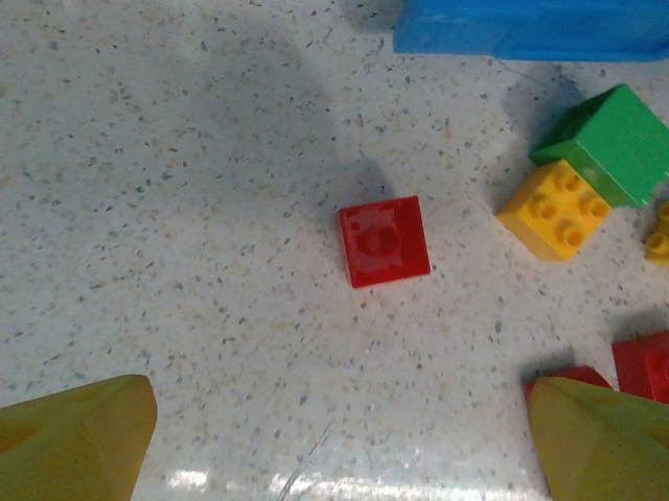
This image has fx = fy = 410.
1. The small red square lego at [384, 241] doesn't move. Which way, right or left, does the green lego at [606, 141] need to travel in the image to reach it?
Left
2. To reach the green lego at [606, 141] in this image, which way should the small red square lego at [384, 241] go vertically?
Up
